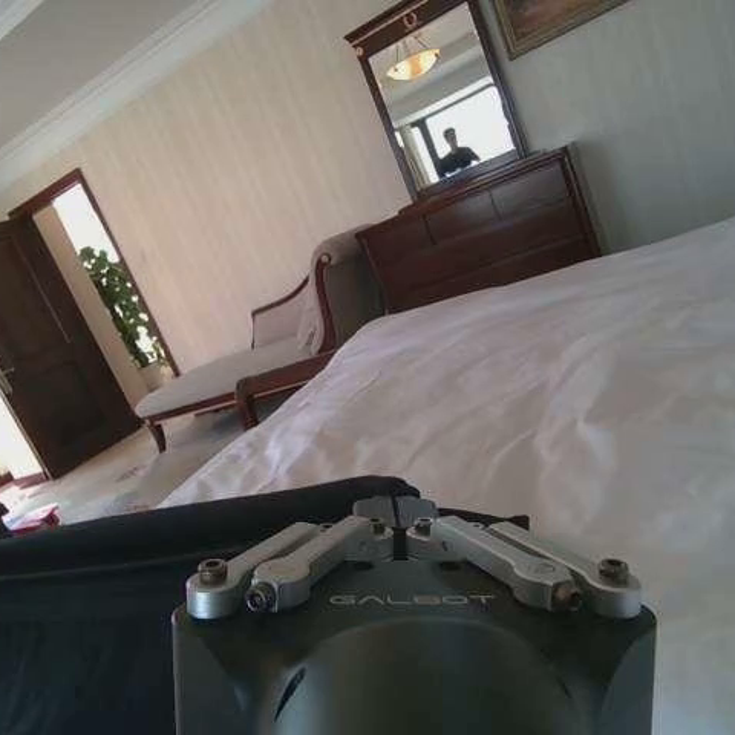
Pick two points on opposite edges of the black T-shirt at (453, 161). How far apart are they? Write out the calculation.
Physical span ≈ 21.0 cm
Opposite edges: (439, 169), (473, 152)
Apparent span = √((473 - 439)² + (169 - 152)²) = 38 px
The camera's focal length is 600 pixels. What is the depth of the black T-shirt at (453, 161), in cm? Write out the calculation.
Depth = focal length · physical span / apparent span = 600 · 21.0 / 38 = 331.6 cm
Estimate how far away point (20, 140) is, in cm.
445.9
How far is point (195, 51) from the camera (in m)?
3.810
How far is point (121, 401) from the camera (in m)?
5.366
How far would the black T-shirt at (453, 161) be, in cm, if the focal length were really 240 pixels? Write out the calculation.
Depth = focal length · physical span / apparent span = 240 · 21.0 / 38 = 132.6 cm
